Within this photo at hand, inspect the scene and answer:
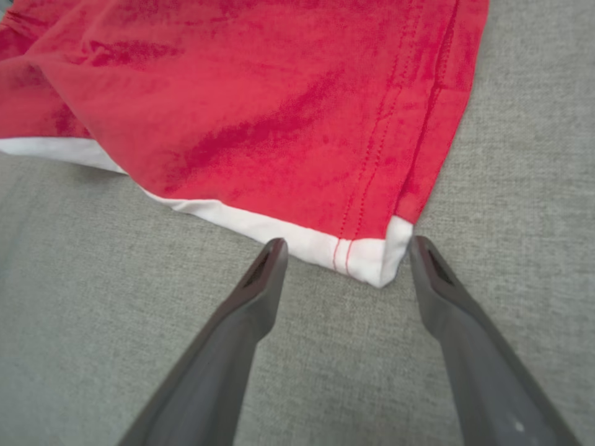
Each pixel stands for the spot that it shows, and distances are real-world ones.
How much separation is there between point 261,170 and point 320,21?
0.07m

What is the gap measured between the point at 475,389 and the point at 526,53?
4.87 inches

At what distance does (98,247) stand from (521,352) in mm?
197

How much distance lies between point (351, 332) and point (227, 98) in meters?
0.11

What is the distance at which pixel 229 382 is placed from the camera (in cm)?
6.8

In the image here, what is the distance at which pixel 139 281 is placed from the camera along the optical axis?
0.15 meters

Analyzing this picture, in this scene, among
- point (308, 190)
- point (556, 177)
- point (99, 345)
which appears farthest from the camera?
point (99, 345)

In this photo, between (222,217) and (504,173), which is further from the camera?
(222,217)

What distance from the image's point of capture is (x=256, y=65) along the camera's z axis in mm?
139

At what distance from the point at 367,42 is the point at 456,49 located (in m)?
0.04

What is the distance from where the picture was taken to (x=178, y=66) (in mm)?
155

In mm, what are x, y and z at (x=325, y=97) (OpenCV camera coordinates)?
(12, -53, 127)

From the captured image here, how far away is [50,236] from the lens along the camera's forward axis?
0.20 m

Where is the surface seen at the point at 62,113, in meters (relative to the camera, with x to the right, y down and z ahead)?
(-0.117, -0.055, 0.165)

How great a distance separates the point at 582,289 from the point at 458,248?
0.03 metres

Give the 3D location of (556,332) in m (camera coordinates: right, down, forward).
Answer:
(0.070, 0.030, 0.074)

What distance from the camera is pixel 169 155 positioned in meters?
0.14

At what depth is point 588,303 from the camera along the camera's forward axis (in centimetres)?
7.3

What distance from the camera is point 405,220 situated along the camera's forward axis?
0.329ft

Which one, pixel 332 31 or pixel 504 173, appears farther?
pixel 332 31

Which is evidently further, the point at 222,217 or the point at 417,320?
the point at 222,217

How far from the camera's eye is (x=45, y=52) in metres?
0.17

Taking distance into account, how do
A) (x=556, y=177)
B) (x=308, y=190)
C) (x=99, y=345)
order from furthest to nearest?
(x=99, y=345)
(x=308, y=190)
(x=556, y=177)
